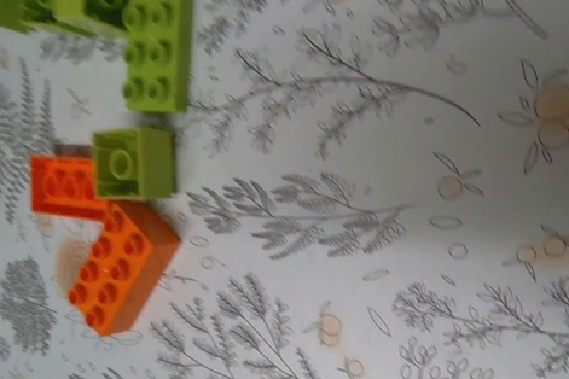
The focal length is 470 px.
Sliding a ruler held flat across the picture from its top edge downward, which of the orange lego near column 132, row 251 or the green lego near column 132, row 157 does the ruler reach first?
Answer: The green lego
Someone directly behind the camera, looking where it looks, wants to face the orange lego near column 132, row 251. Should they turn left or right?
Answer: Left
